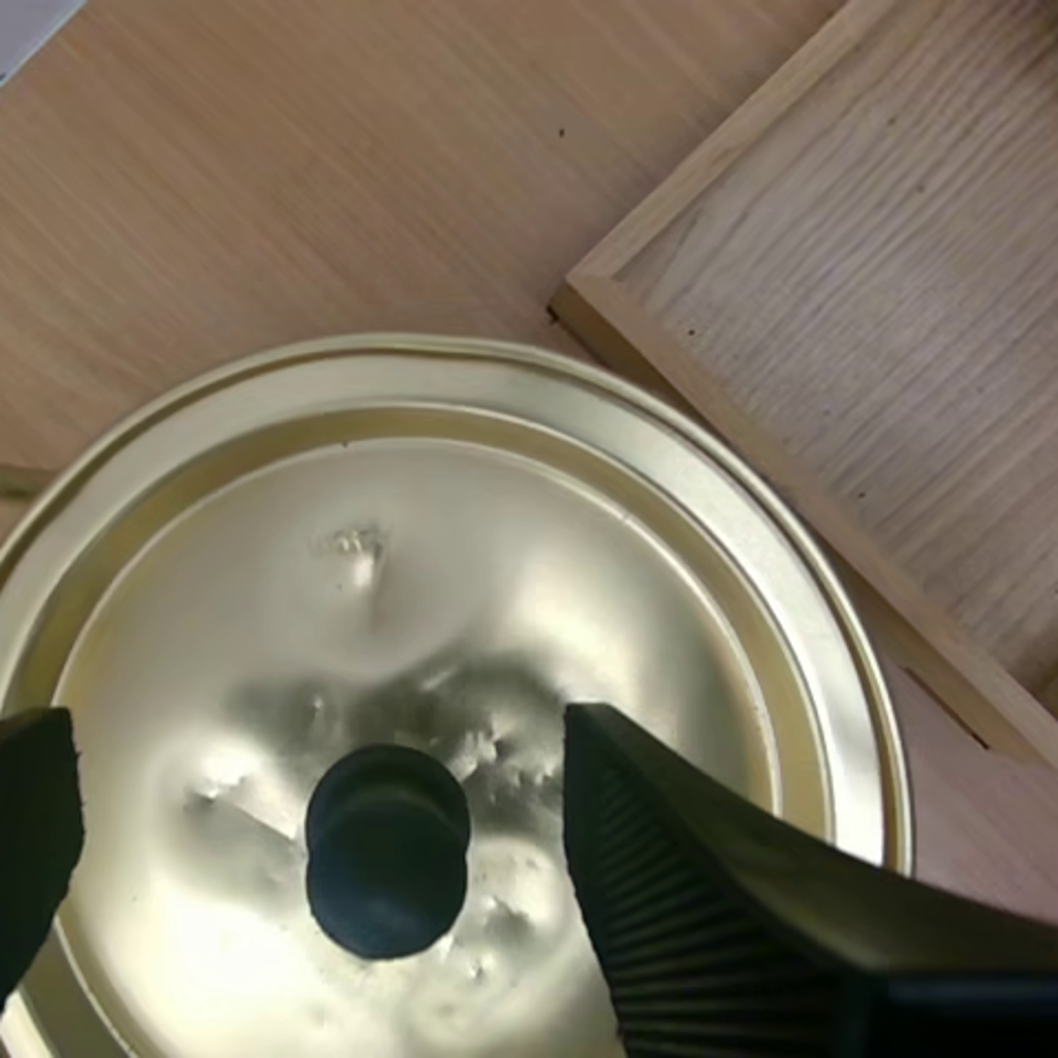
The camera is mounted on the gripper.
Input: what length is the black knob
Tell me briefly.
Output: Maybe 1.3 inches.
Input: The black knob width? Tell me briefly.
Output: Around 0.9 inches across.
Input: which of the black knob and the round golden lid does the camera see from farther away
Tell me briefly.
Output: Farther: the round golden lid
